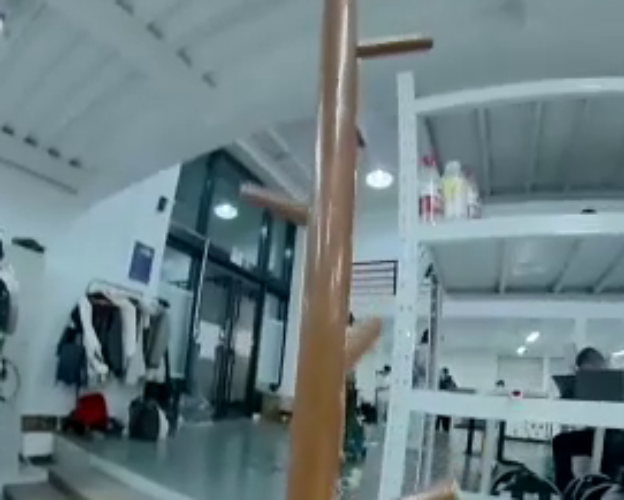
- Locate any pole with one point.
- <335, 208>
